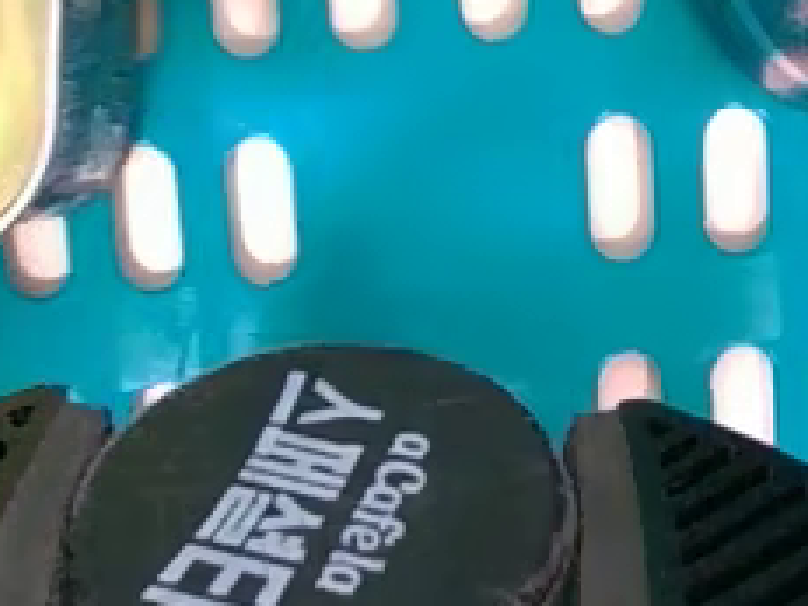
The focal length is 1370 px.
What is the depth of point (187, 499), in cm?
10.8
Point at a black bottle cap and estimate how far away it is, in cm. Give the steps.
Location: (323, 544)
Edges: (75, 597), (568, 597)
Size in pixels = 568 - 75 = 493 px
Real size ≈ 3.7 cm
Distance from the camera = focal length × real size / size in pixels = 1370 × 3.7 / 493 = 10.3 cm
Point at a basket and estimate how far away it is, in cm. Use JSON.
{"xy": [512, 176], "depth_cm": 21.0}
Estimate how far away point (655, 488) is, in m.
0.11
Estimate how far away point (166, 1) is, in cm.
20.5
